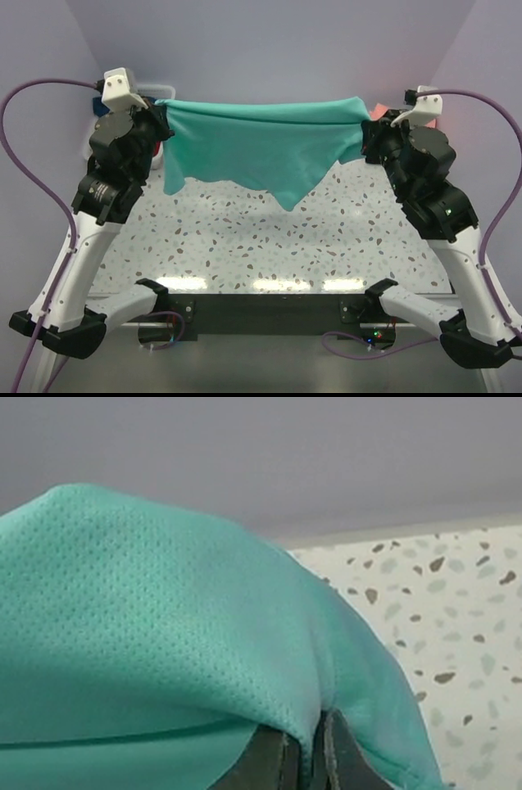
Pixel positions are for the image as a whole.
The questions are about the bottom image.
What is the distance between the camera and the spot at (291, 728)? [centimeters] 12.6 cm
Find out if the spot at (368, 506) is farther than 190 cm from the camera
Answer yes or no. no
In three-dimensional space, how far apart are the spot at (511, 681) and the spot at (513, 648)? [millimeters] 36 mm
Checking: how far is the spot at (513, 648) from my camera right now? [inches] 24.7 in
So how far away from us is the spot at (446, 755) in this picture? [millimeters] 584 mm
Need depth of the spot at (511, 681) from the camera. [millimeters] 606 mm
